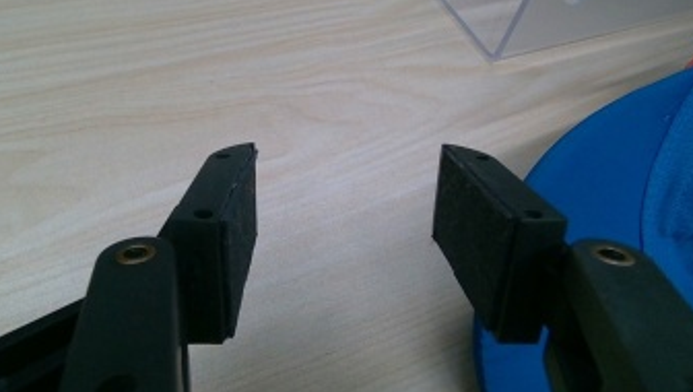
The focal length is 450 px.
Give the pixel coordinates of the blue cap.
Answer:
(644, 203)

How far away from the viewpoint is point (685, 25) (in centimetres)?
24.6

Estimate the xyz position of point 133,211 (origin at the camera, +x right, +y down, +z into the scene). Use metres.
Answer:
(-0.071, 0.005, 0.145)

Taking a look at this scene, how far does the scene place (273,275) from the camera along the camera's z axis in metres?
0.14

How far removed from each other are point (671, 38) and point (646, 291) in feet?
0.77

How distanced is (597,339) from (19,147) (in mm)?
178

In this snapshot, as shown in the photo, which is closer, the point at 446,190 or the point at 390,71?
the point at 446,190

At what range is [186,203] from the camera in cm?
8.1

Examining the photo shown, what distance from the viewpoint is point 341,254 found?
0.15 m

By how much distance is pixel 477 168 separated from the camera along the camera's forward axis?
0.317 ft

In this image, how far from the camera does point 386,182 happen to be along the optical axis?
0.17 meters

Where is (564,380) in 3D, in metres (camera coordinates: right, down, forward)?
(0.033, 0.028, 0.072)

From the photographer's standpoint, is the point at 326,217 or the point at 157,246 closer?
the point at 157,246

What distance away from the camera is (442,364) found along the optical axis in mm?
135

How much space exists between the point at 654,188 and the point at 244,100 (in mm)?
147

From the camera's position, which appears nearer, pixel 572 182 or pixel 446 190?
pixel 446 190

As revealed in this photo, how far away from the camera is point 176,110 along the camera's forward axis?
6.66 inches

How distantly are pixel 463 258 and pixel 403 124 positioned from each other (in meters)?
0.09
